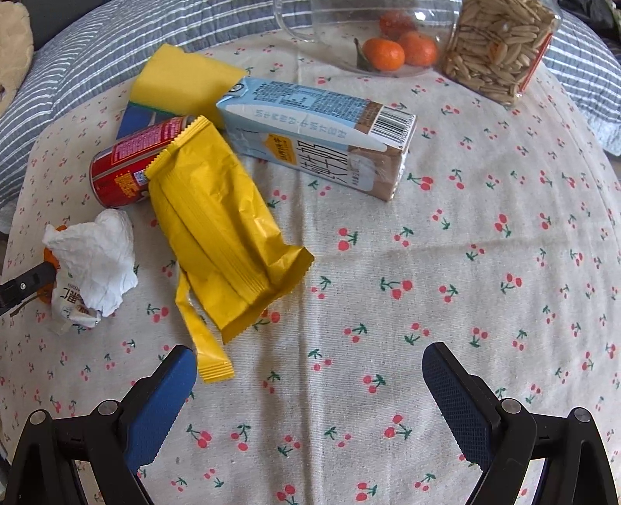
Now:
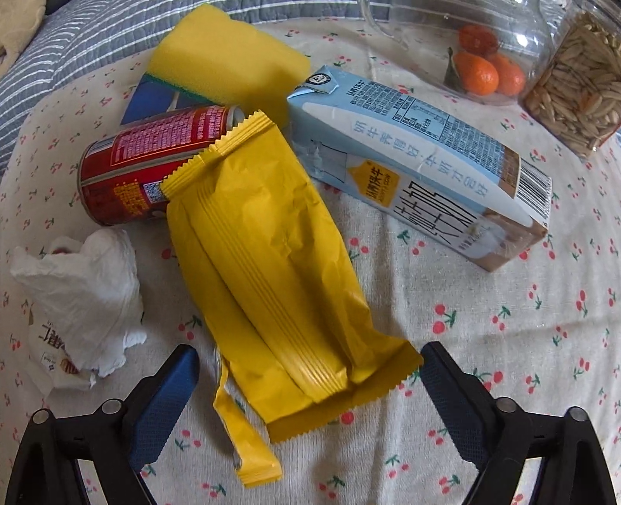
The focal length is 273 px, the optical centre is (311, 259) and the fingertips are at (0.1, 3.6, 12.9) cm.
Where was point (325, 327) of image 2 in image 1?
[247, 244]
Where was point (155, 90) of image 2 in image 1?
[138, 112]
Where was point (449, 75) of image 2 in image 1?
[360, 60]
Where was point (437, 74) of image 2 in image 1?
[353, 61]
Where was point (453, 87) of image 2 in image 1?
[367, 69]
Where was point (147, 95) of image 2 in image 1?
[133, 116]
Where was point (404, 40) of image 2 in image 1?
[323, 39]
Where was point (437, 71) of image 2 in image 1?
[353, 59]
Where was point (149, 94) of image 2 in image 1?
[134, 115]
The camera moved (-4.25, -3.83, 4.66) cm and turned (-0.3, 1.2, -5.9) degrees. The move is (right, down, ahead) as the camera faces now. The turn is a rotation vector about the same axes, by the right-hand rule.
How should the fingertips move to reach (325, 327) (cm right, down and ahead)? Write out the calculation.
Match in image 1: (247, 244)
Lens distortion: small
With the camera's turn undone = (247, 244) rotated by (0.3, -1.2, 5.9) degrees = (243, 236)
Shift in y = 236 − 327 = -91 px
Pixels from centre = 236 − 259 = -23 px
Depth = (focal length × move down − pixels from centre × move ahead) / shift = (273 × (-3.83) − (-23) × 4.66) / (-91) = (-1045.59 − (-107.18)) / (-91) = -938.41 / (-91) = 10.3 cm
Right of the camera = (x − centre x) × depth / focal length = (325 − 311) × 10.3 / 273 = 0.5 cm
Down from the camera = (y − centre y) × depth / focal length = (327 − 259) × 10.3 / 273 = 2.6 cm
From the fingertips = (right, down, depth) − fingertips = (0.5, 2.6, 10.3) − (0.1, 3.6, 12.9) = (0.4, -1.0, -2.6) cm
Would closing now pinch that exact spot? maybe
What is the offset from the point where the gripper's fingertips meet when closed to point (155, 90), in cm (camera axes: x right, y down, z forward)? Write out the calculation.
Match in image 1: (138, 112)
Lens distortion: too large to triangulate
Depth ≈ 14.8 cm
Right of the camera ≈ -11.4 cm
Down from the camera ≈ -12.4 cm
From the fingertips = (right, down, depth) − fingertips = (-11.4, -12.4, 14.8) − (0.1, 3.6, 12.9) = (-11.5, -16.0, 1.9) cm
Would closing now pinch that exact spot? no
